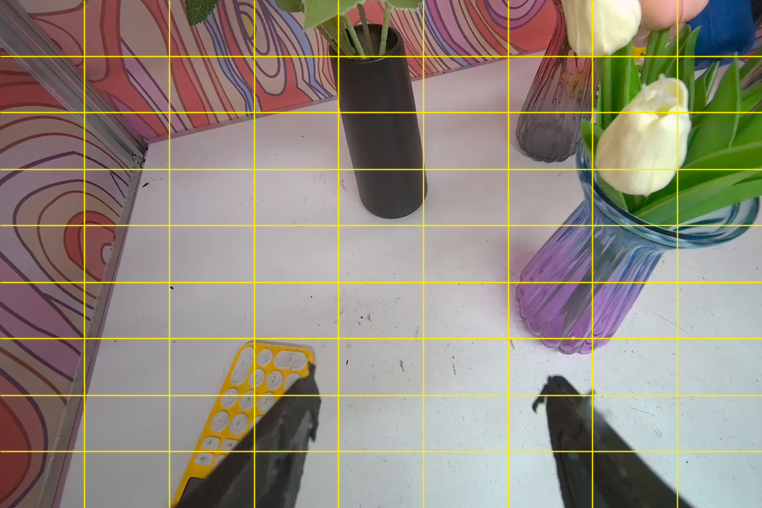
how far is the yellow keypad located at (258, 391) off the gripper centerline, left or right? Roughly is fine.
7 inches left
